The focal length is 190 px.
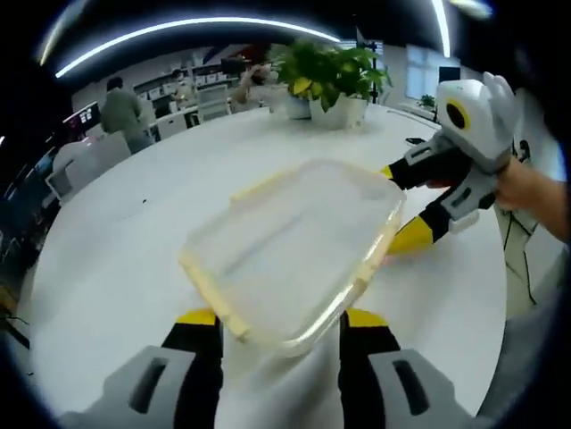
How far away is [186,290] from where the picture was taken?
0.545ft

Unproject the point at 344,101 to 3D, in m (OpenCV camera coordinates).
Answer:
(0.188, -0.368, 0.472)

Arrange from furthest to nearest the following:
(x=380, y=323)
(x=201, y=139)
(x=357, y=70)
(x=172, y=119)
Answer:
(x=172, y=119) > (x=201, y=139) > (x=357, y=70) > (x=380, y=323)

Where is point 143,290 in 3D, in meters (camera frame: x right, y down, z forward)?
(-0.163, 0.081, 0.162)

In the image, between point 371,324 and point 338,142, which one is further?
point 338,142

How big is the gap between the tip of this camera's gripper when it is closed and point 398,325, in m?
0.113

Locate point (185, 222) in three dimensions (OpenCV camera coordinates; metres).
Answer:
(-0.143, 0.001, 0.247)

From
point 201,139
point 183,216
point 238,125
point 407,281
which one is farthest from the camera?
point 238,125

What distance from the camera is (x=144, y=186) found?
358 mm

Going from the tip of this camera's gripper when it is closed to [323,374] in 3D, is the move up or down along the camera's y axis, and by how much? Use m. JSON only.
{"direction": "down", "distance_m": 0.066}

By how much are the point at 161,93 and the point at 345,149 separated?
5.364m

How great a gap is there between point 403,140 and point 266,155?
46.8cm

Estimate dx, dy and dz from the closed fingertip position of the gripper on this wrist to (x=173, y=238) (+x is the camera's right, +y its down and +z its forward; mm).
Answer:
(-147, -28, 100)

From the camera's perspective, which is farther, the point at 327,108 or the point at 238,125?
the point at 238,125

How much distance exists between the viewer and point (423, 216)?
128mm

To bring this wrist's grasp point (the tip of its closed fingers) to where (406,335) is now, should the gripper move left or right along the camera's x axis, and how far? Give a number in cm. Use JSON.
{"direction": "right", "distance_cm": 11.1}

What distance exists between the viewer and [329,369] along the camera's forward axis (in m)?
0.108

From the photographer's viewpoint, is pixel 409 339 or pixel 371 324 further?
pixel 409 339

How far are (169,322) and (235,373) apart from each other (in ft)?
0.267

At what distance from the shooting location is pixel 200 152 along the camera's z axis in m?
0.469

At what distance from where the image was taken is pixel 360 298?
0.152 metres

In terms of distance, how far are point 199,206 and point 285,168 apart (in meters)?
0.170

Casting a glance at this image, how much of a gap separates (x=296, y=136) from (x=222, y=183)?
0.290m

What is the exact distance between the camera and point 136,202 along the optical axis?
30.7 centimetres

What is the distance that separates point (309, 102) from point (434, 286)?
0.673m

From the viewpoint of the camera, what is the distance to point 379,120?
28.56 inches

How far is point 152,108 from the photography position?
2215 millimetres
